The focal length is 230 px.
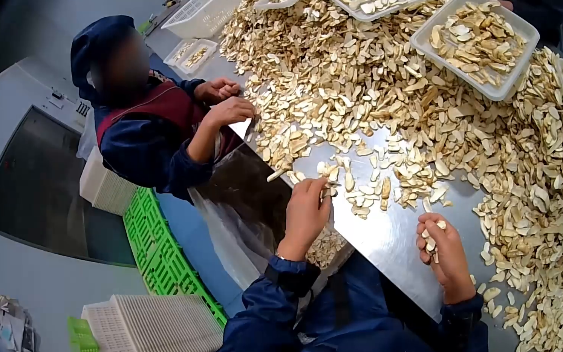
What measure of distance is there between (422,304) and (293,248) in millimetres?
274

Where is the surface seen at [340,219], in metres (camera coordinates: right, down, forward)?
(0.118, 0.088, 0.451)

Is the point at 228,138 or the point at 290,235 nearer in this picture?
the point at 290,235

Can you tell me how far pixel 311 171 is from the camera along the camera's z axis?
51.3 cm

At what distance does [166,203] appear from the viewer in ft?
6.569

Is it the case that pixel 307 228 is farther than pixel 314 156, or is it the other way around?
pixel 314 156

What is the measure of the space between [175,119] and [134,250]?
197.8 centimetres

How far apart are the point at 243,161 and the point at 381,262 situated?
59.7 centimetres

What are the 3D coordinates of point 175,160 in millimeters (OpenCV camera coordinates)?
(-297, -44, 593)

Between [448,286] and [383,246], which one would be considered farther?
[383,246]

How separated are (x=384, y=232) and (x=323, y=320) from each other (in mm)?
211

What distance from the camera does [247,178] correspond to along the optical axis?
0.876 meters

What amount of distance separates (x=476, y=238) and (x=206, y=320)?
56.37 inches

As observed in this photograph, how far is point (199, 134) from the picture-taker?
0.590 metres

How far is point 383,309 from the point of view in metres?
0.391

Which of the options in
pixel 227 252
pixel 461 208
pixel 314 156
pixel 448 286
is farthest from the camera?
pixel 227 252

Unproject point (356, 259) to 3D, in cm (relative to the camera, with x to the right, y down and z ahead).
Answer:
(18.0, 20.2, 51.1)

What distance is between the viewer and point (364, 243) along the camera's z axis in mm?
411

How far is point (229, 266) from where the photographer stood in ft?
2.467

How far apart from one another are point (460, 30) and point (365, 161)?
0.358 meters

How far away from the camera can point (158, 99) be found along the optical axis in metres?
0.603

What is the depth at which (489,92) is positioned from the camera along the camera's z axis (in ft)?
0.778

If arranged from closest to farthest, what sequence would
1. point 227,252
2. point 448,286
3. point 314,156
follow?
point 448,286 → point 314,156 → point 227,252
